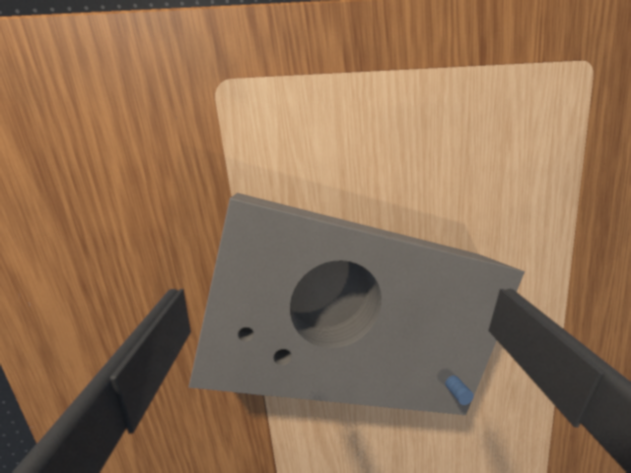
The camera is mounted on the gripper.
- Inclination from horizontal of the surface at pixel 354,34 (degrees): 0 degrees
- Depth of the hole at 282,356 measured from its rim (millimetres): 12 mm
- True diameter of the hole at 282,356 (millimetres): 10 mm
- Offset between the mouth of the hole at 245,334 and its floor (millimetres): 9 mm
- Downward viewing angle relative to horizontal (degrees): 74 degrees
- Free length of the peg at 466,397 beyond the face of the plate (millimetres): 13 mm
